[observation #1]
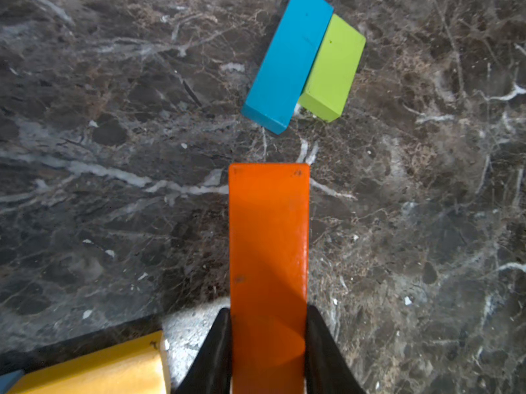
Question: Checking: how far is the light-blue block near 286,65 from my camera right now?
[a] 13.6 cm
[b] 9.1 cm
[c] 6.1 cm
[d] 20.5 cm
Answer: a

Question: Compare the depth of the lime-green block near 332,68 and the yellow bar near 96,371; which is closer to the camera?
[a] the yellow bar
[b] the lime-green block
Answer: a

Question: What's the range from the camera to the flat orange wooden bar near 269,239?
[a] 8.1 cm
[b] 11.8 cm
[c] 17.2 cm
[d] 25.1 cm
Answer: a

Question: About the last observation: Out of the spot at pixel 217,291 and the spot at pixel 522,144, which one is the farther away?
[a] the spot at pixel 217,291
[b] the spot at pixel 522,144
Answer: b

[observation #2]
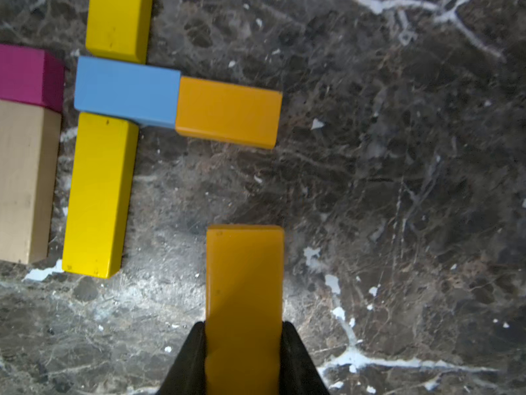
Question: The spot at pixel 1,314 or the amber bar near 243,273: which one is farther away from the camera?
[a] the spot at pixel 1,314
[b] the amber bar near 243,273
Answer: a

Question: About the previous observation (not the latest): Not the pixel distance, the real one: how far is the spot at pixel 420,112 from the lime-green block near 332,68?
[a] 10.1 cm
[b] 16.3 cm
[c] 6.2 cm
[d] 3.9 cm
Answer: a

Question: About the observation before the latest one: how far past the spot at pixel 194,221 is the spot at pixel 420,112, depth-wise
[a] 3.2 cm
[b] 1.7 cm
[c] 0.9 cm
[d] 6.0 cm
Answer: d

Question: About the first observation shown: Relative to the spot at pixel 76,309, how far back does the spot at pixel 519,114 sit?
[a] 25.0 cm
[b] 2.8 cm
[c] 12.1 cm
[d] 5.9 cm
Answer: c

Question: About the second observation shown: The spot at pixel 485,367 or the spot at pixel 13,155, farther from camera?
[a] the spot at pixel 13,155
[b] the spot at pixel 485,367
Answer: b

